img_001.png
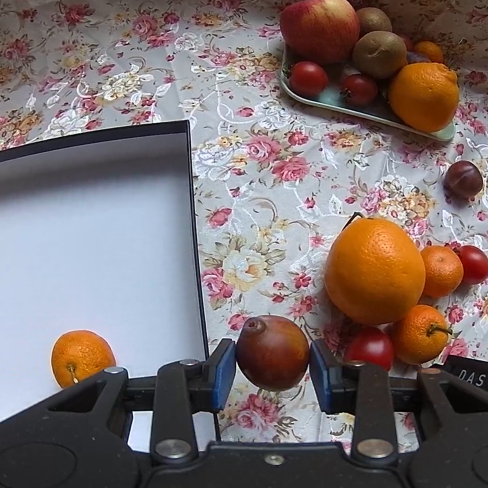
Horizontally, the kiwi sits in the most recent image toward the right.
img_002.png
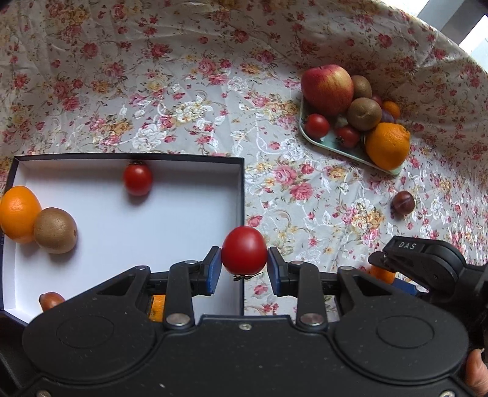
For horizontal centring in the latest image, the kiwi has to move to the right.
